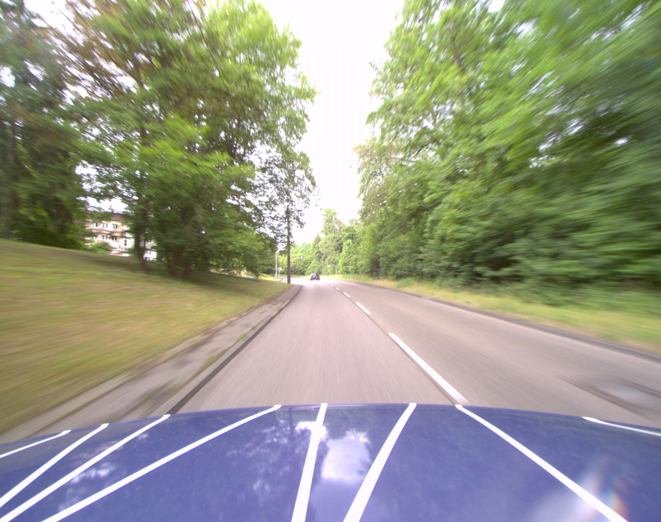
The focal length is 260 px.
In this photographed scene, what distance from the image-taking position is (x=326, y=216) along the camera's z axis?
74.1 m

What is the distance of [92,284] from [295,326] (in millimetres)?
6482

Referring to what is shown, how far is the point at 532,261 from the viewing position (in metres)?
7.85

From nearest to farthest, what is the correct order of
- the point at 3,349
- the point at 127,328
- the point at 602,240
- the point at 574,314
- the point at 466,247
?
the point at 3,349 < the point at 127,328 < the point at 602,240 < the point at 574,314 < the point at 466,247

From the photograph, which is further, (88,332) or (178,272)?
(178,272)

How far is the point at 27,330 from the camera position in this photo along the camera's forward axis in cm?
434

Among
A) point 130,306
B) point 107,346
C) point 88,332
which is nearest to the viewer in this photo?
point 107,346

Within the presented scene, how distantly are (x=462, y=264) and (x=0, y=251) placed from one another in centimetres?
1782

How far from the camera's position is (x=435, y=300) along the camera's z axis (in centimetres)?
1187

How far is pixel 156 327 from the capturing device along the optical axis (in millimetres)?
6206

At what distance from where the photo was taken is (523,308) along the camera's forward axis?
841 cm

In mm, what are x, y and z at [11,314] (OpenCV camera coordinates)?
(-5971, 1000, 4735)

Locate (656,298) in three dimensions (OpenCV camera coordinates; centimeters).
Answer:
(677, 79, 558)

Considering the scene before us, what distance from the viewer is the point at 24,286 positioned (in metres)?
6.16

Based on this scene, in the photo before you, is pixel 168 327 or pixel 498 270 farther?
pixel 498 270

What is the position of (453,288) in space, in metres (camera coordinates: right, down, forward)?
(5.88, 1.31, 12.71)

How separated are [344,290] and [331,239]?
151 ft

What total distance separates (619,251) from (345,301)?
32.0ft

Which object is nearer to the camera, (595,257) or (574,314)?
(574,314)

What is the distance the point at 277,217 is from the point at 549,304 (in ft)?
72.5

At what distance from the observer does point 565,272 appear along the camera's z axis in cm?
696

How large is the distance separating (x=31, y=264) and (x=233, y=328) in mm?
6994

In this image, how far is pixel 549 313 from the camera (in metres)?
7.17
